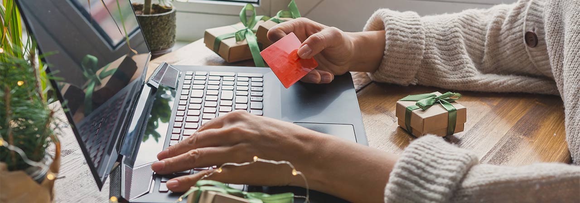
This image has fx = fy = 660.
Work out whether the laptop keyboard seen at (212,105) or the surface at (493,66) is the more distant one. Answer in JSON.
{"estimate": "surface at (493,66)"}
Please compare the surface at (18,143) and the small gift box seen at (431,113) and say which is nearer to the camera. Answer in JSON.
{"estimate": "surface at (18,143)"}
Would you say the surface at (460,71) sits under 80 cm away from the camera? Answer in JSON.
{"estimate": false}
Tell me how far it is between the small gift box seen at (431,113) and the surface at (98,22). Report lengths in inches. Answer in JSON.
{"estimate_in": 18.5}
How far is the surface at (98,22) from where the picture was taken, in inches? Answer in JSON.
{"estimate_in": 34.4}
